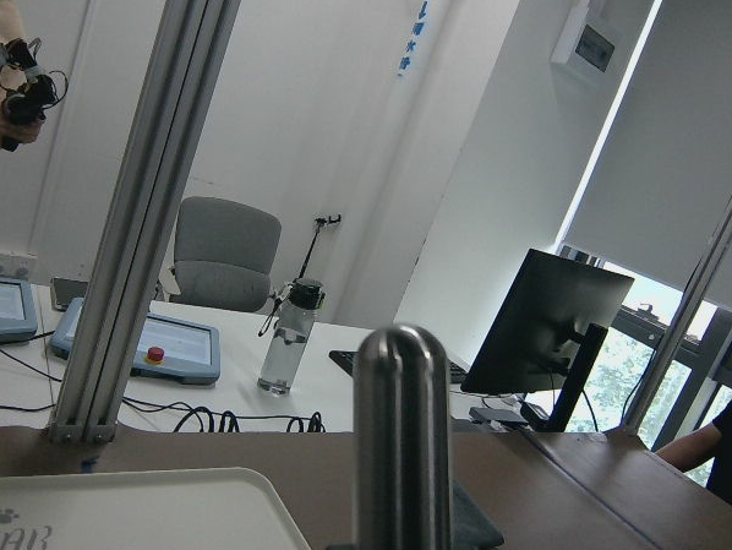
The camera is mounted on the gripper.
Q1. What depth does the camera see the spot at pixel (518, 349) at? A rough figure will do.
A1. Depth: 1.19 m.

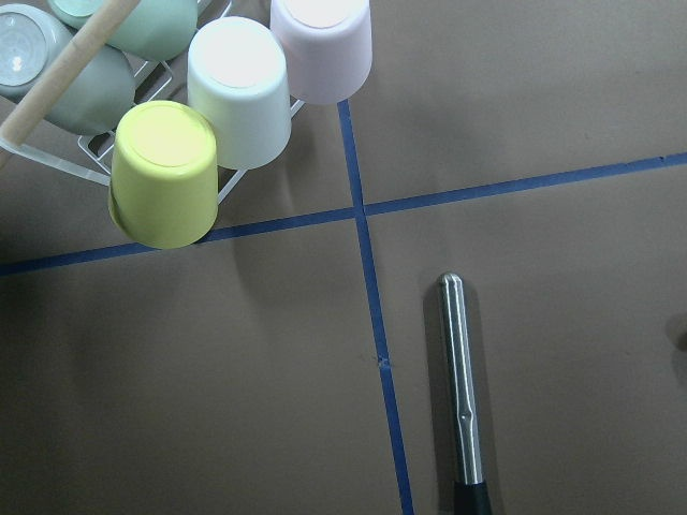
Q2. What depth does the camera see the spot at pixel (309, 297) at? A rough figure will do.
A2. Depth: 0.44 m.

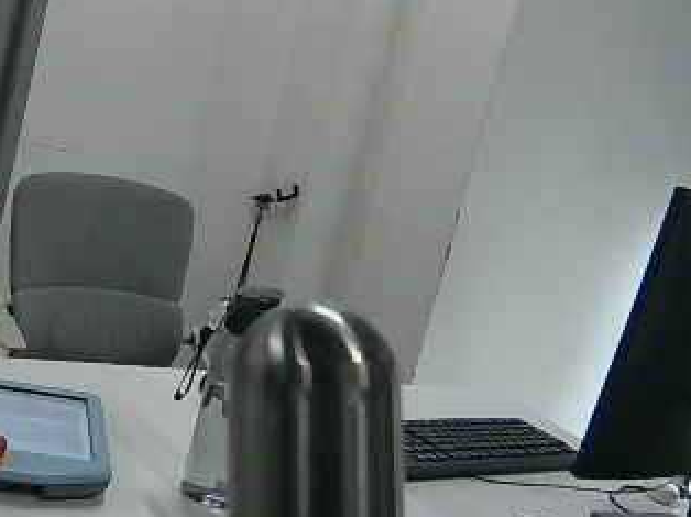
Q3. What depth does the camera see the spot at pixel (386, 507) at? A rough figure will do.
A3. Depth: 0.12 m.

